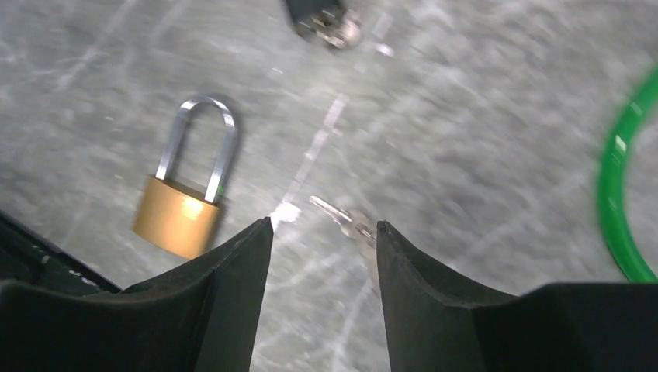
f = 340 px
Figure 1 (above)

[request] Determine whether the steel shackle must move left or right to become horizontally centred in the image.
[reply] Right
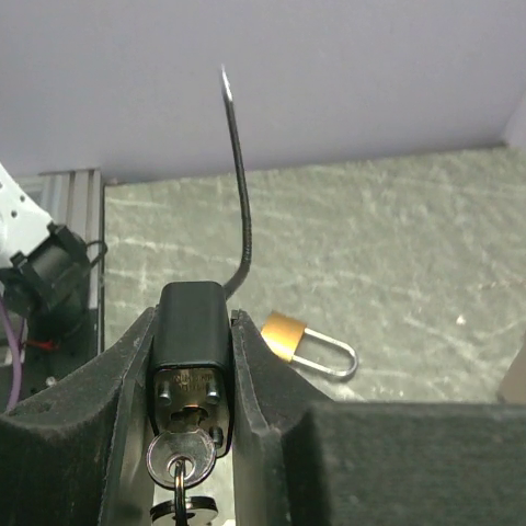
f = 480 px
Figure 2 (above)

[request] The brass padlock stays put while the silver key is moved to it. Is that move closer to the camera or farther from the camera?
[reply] Farther
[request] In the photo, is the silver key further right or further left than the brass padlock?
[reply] Left
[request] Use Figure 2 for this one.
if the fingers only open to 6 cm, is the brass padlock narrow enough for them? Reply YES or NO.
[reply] YES
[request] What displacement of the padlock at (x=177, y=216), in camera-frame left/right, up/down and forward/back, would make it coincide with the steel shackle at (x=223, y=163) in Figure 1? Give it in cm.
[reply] 3.1 cm to the right, then 3.8 cm up, then 0.3 cm forward
